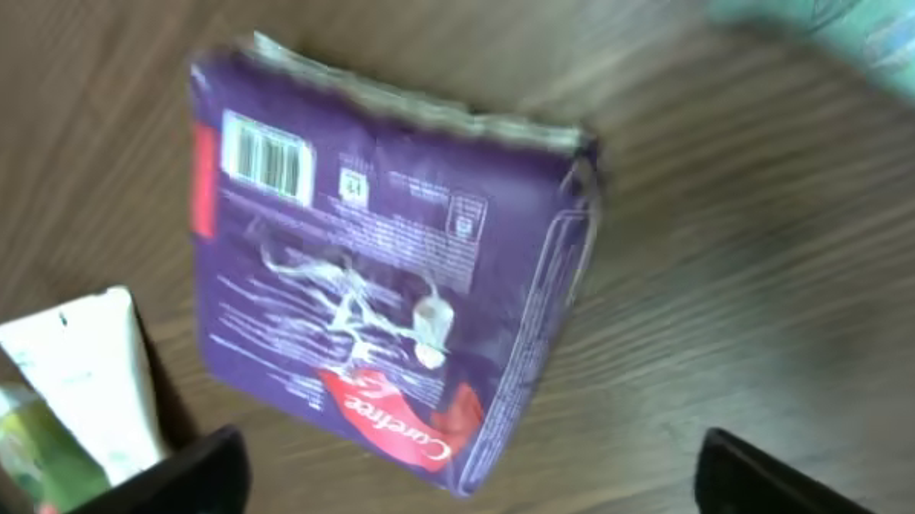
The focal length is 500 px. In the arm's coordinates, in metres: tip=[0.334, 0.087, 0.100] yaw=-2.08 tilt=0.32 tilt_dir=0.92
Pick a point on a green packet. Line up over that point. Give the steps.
Green packet: at (897, 37)
Going straight down, the gripper lands at: (559, 264)
Gap right in the picture ≈ 0.086 m
Gap up in the picture ≈ 0.077 m
Picture right, in the arm's axes = (cos(yaw), sin(yaw)) = (cos(-2.08), sin(-2.08)) = (-0.487, -0.873)
Picture up, in the arm's axes = (-sin(yaw), cos(yaw)) = (0.873, -0.487)
Move = gap right · picture right + gap up · picture up = 0.086 · (-0.487, -0.873) + 0.077 · (0.873, -0.487) = (0.025, -0.113) m
Target = tip + move = (0.334, 0.087) + (0.025, -0.113) = (0.359, -0.026) m
Length of the move = √(0.025² + (-0.113)²) = 0.116 m
Lined up already (within 0.02 m)? 0.116 ≥ 0.02, so no
